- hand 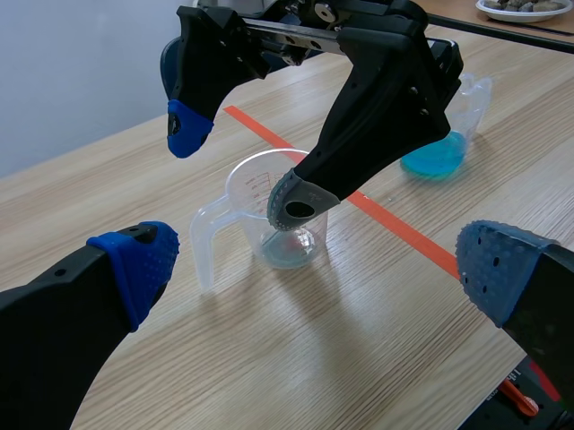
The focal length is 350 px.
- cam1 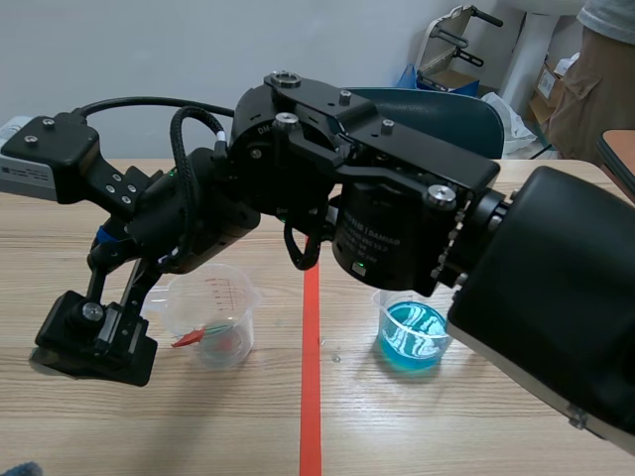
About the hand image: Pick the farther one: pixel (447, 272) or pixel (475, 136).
pixel (475, 136)

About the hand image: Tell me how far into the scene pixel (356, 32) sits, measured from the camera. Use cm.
approx. 12.4 cm

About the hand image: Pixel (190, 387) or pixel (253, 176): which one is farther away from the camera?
pixel (253, 176)

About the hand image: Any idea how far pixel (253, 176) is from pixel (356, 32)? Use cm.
approx. 22.9 cm

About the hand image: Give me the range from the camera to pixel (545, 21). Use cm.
approx. 72.0 cm

